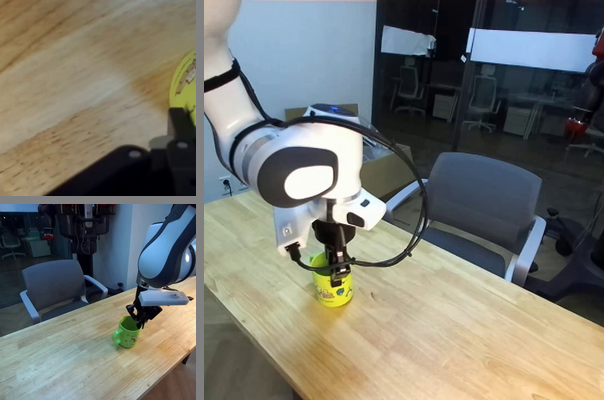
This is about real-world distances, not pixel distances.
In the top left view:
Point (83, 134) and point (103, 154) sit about 2 centimetres from each other.
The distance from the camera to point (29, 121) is 25 centimetres.
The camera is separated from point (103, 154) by 26 centimetres.
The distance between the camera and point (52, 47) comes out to 23 centimetres.
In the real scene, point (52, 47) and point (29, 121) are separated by 6 centimetres, point to point.
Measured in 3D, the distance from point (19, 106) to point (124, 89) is 8 centimetres.
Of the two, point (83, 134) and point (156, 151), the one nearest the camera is point (156, 151).
